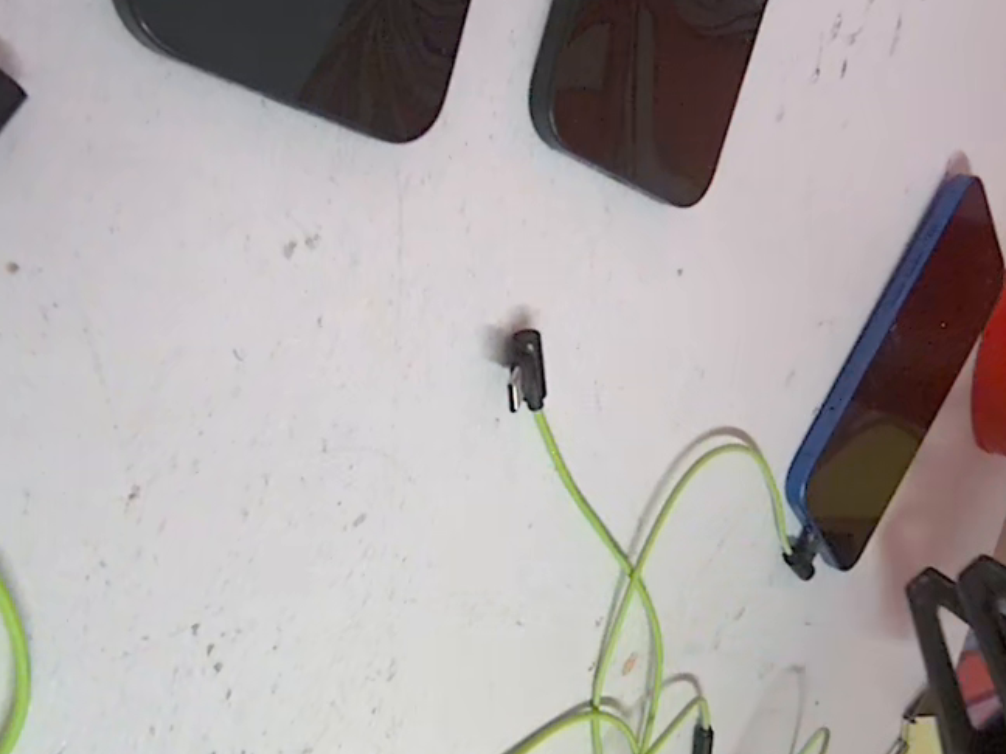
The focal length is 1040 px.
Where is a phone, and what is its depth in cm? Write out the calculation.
Pixel: (946, 287)
Edge pixels: (814, 532), (988, 208)
Apparent size = sqrt((988 - 814)**2 + (532 - 208)**2) = 368 px
Physical size ~ 14.6 cm
Distance from the camera = focal length * physical size / apparent size = 1040 * 14.6 / 368 = 41.3 cm
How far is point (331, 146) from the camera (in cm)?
21.2
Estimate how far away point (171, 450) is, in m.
0.204
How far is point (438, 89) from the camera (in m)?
0.220
